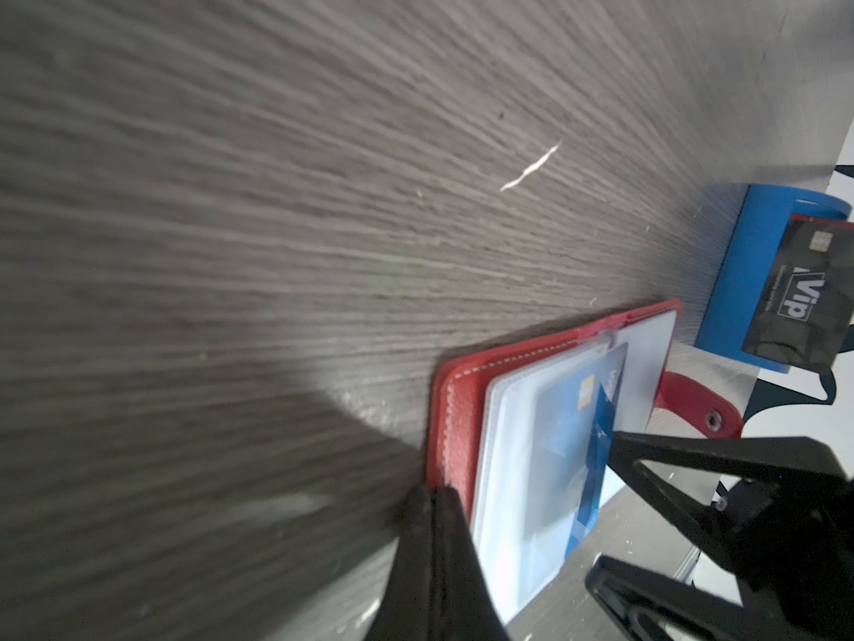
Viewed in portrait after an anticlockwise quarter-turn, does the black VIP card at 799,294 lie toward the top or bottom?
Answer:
top
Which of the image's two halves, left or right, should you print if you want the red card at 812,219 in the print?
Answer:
right
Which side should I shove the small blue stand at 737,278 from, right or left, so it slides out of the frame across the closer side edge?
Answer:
left
